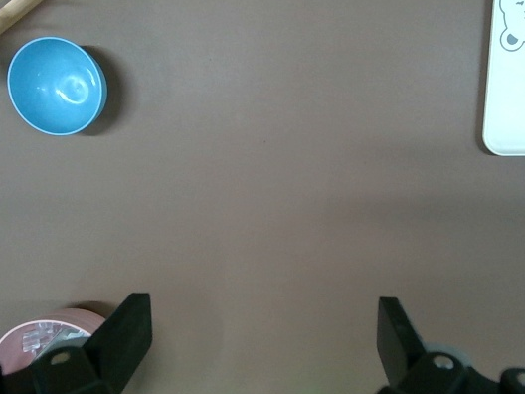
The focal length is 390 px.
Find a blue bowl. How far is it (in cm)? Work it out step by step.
Pixel: (58, 86)
Opposite edges: (23, 118), (87, 53)
Span in the image = √((87 - 23)² + (118 - 53)²) = 91 px
Real span ≈ 13.2 cm
Distance from the camera = focal length · real span / span in the image = 390 · 13.2 / 91 = 56.6 cm
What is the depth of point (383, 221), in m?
0.613
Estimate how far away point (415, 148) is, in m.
0.593
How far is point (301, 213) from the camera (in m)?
0.613
